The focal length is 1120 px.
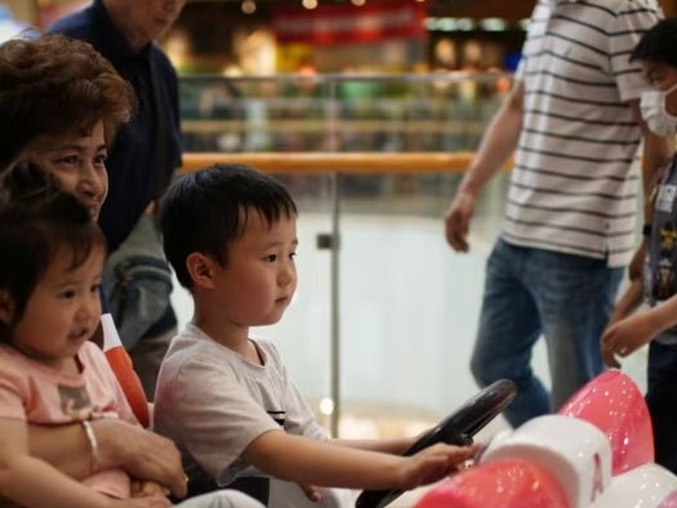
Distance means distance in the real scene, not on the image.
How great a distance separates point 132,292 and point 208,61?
12.2 m

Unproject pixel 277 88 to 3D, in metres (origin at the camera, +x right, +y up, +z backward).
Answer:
(-0.40, 1.08, -7.26)

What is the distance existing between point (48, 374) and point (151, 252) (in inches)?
48.1

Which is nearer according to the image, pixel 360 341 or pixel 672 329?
pixel 672 329

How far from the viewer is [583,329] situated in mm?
2538

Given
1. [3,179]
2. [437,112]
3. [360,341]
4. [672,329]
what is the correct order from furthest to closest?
[437,112] → [360,341] → [672,329] → [3,179]

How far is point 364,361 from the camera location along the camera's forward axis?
169 inches

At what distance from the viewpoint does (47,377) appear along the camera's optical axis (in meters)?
1.26

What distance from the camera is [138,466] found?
49.7 inches

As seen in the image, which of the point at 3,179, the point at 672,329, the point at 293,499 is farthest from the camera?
the point at 672,329

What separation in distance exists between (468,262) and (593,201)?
169 cm

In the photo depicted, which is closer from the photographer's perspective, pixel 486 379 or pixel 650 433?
pixel 650 433

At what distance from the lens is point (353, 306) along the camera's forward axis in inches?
160

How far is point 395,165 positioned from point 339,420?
0.95m

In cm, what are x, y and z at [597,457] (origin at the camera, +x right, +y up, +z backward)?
(29, -23, -127)

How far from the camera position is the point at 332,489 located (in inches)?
65.0

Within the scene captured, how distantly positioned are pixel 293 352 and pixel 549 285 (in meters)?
1.45

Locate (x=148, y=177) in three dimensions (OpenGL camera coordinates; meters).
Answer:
(-0.41, 0.17, -2.40)

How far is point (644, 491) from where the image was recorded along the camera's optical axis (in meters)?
1.33

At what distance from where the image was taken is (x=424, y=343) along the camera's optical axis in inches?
172

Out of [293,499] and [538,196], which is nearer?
[293,499]

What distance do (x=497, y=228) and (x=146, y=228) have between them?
2.02 metres

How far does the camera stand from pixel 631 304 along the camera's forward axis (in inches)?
98.7
